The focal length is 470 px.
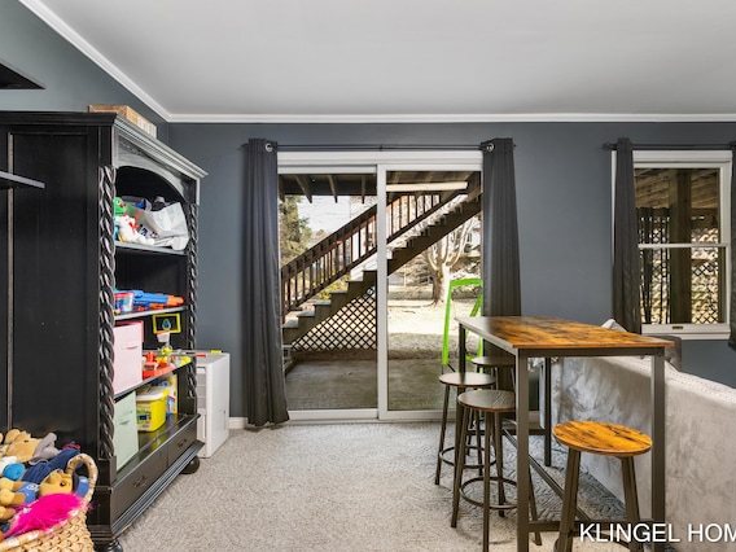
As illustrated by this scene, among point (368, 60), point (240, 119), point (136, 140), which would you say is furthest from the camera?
point (240, 119)

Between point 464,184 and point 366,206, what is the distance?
126cm

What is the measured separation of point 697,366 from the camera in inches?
149

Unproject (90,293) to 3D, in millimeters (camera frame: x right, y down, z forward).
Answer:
(-1161, 73, 1956)

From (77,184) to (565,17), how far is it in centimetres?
238

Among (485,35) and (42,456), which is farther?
(485,35)

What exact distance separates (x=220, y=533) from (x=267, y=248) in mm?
2019

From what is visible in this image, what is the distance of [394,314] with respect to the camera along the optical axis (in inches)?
183

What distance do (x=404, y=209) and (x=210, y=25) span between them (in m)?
3.30

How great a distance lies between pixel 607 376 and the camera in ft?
7.74

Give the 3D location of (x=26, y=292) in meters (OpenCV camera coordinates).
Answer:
(-1.43, 0.07, 1.96)

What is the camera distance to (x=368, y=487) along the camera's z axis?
2611 millimetres

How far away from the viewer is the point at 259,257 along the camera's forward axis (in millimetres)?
3604

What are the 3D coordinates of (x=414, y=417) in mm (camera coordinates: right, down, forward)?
(377, 1162, 3820)

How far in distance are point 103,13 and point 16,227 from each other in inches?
44.0

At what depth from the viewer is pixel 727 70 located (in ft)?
9.54

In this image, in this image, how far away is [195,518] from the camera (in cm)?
230

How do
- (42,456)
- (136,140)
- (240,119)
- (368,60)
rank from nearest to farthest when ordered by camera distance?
1. (42,456)
2. (136,140)
3. (368,60)
4. (240,119)

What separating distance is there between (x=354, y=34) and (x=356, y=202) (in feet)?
7.15

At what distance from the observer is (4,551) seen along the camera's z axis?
1.37 meters

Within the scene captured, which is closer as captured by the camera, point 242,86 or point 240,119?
point 242,86

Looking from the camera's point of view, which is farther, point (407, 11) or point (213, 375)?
point (213, 375)

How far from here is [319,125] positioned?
376 centimetres
